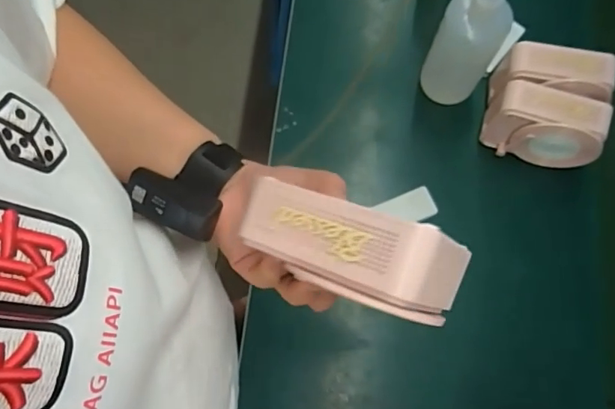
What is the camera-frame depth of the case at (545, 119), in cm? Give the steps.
Edge pixels: (485, 110), (604, 142)
Physical size across the view ~ 15.4 cm
Apparent size = sqrt((604 - 485)**2 + (142 - 110)**2) = 123 px
Focal length ~ 500 px
Distance = focal length * physical size / apparent size = 500 * 15.4 / 123 = 62.6 cm
